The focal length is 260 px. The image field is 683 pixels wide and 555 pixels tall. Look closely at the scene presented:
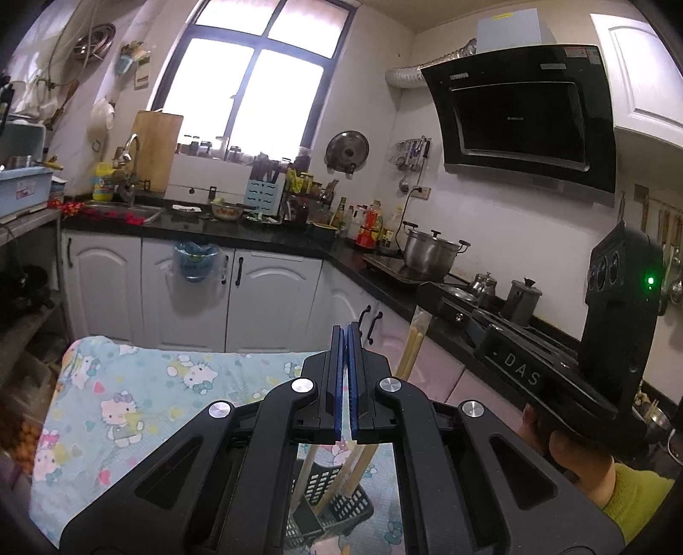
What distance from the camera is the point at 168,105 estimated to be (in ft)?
3.676

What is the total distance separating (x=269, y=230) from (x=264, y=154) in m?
0.550

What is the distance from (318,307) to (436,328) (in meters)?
0.706

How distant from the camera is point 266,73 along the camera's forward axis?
1.325 meters

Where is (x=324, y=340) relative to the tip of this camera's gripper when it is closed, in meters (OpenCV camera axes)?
(-0.077, 0.274, 1.042)

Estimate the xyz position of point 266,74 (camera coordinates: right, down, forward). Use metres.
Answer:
(-0.497, -1.310, 1.327)

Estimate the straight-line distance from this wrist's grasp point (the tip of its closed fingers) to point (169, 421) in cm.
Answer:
42.2

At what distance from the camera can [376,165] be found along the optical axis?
174.7 cm

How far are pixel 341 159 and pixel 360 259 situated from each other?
81.6cm

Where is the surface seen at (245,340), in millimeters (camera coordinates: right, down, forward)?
(-461, 330, 1185)

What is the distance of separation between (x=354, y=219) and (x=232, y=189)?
76.5 cm

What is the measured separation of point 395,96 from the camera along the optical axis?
164.2 centimetres

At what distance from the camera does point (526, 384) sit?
0.258ft

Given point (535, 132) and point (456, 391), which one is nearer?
point (456, 391)

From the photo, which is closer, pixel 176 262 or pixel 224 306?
pixel 176 262

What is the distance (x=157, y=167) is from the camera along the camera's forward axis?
112.5 cm

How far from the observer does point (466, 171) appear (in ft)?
3.952

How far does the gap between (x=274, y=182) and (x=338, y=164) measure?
442 mm

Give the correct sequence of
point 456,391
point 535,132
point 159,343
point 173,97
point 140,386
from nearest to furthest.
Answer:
1. point 140,386
2. point 456,391
3. point 535,132
4. point 159,343
5. point 173,97

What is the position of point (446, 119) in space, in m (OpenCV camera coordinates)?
(0.516, -0.748, 1.062)

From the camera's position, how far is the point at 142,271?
848 mm

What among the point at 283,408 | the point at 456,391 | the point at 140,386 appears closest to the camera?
the point at 283,408

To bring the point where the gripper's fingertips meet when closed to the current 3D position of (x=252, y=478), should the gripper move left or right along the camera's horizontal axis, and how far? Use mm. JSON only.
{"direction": "left", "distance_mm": 19}

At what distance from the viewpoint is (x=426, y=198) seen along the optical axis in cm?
143.7

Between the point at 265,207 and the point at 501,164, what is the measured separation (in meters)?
1.296

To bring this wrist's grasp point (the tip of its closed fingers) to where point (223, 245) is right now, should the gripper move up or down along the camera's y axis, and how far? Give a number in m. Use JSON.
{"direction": "up", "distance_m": 0.143}

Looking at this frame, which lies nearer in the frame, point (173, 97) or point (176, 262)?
point (176, 262)
